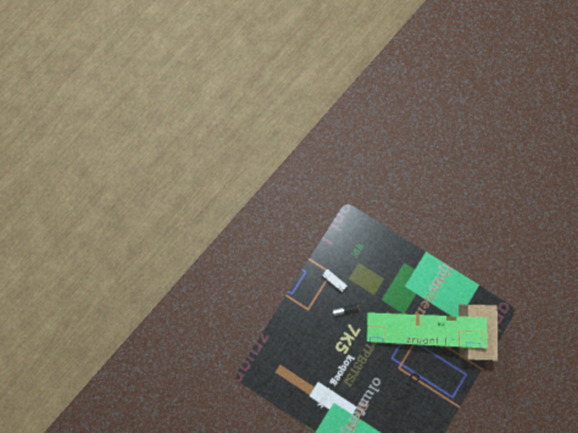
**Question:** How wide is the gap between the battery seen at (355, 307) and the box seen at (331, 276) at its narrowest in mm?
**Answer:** 29

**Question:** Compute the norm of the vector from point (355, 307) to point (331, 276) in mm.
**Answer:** 77

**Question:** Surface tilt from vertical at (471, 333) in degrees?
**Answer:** 71

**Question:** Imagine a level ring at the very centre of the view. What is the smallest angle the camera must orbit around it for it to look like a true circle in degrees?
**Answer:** 8

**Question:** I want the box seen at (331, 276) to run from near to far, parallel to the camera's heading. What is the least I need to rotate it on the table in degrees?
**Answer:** 49

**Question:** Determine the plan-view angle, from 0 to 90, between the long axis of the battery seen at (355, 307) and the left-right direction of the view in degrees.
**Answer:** 12

